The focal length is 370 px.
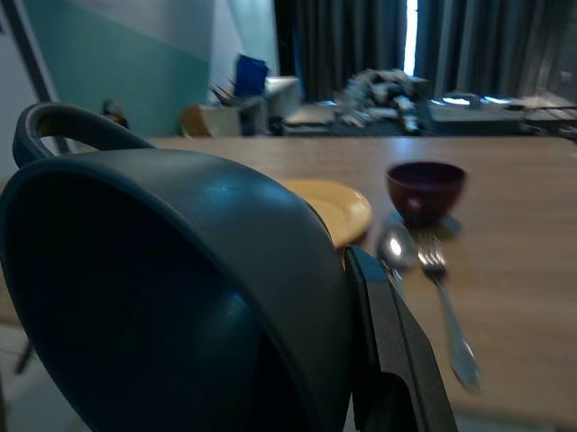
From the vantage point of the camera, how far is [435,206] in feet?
1.314

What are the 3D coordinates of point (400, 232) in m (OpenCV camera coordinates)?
(0.124, 0.022, 0.400)

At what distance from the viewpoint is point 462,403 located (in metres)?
0.227

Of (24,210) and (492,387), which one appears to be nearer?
(24,210)

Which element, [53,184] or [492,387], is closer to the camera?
[53,184]

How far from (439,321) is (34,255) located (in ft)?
0.925

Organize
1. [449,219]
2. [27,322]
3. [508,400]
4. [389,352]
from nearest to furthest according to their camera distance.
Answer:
[389,352] → [27,322] → [508,400] → [449,219]

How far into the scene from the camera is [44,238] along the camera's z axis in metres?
0.087

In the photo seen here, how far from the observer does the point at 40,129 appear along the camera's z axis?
0.084 metres

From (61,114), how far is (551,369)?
30.5cm

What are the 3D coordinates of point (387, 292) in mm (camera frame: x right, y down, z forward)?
(22, 17, 79)

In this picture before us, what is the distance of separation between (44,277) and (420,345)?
9.2cm

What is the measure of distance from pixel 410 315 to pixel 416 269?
292mm

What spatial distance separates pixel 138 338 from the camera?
12.2cm

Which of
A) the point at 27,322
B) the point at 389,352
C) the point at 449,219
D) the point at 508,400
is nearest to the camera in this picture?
the point at 389,352

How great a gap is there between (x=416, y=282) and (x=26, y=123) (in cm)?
31.9

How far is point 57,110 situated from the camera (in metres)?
0.091

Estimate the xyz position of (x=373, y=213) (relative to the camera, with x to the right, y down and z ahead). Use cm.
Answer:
(11.0, 0.2, 46.9)

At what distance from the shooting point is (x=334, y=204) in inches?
19.01

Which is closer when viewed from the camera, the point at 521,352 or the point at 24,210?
the point at 24,210

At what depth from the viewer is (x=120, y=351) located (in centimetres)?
11.6

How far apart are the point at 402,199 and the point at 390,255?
7.5 centimetres

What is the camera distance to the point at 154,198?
6.0cm
